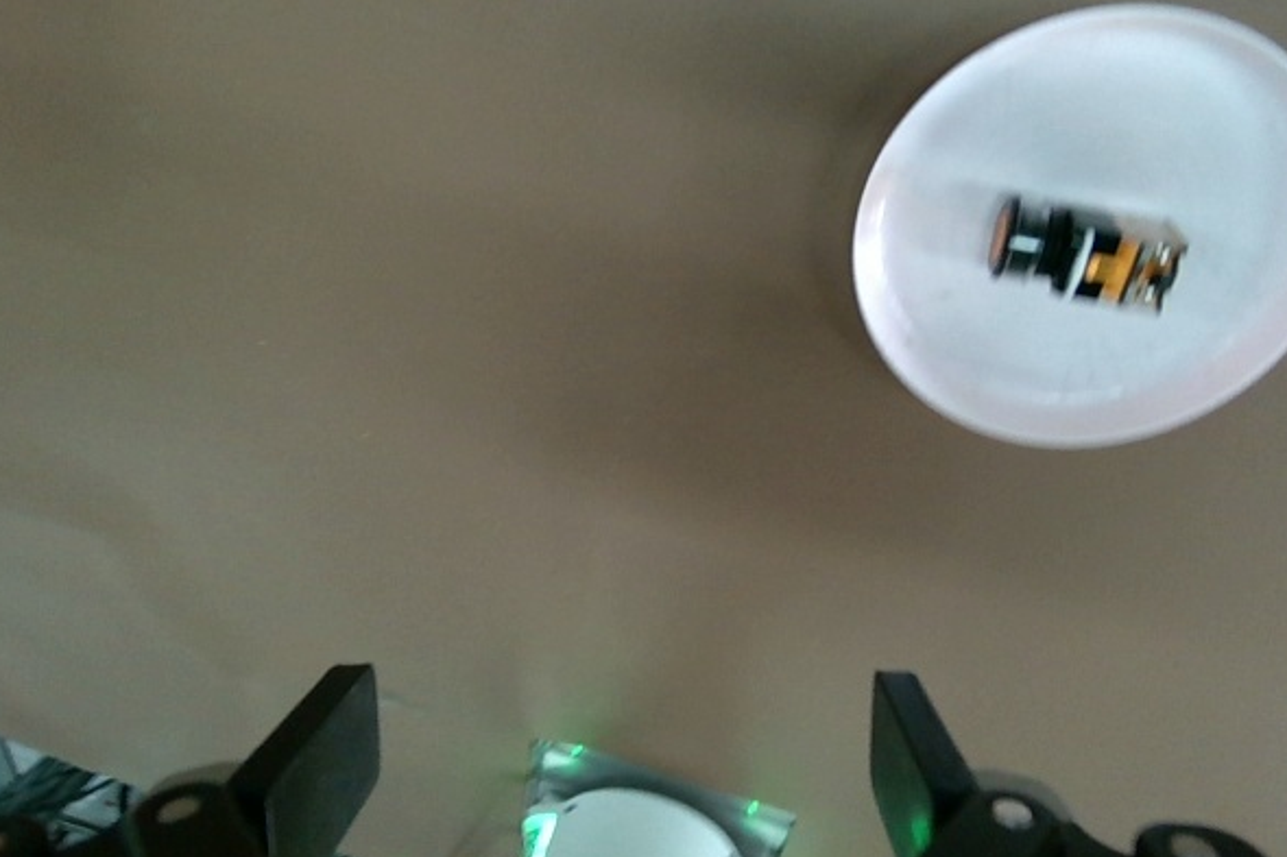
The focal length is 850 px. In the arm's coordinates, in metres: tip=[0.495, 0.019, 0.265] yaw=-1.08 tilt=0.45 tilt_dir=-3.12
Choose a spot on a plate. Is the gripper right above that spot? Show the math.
Plate: pixel (1141, 110)
Spot straight below the gripper: (778, 241)
Gap right in the picture ≈ 0.139 m
Gap up in the picture ≈ 0.065 m
Picture right, in the arm's axes = (cos(yaw), sin(yaw)) = (cos(-1.08), sin(-1.08)) = (0.471, -0.882)
Picture up, in the arm's axes = (-sin(yaw), cos(yaw)) = (0.882, 0.471)
Move = gap right × picture right + gap up × picture up = 0.139 × (0.471, -0.882) + 0.065 × (0.882, 0.471) = (0.123, -0.092) m
New position = tip + move = (0.495, 0.019) + (0.123, -0.092) = (0.618, -0.073) m
Distance to move = √(0.123² + (-0.092)²) = 0.154 m
Lined up (within 0.02 m)? 0.154 ≥ 0.02, so no
